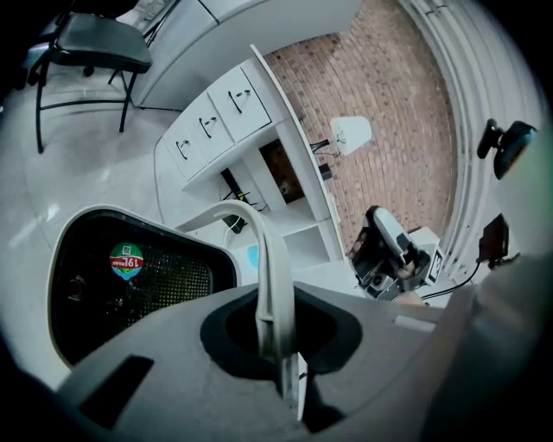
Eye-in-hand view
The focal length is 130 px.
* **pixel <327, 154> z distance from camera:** 96.7 cm
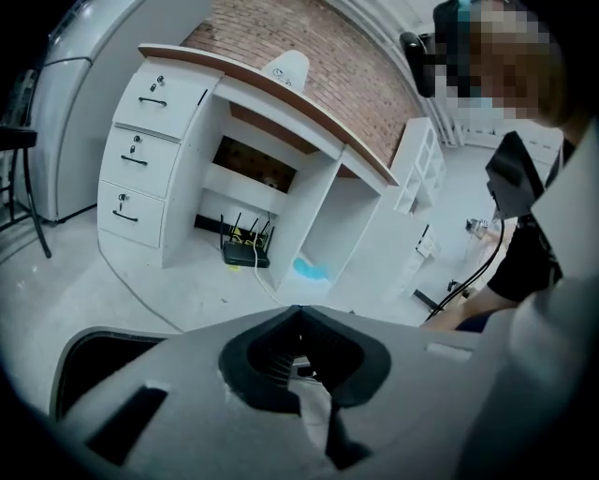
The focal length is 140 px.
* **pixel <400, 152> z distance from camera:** 118.7 cm
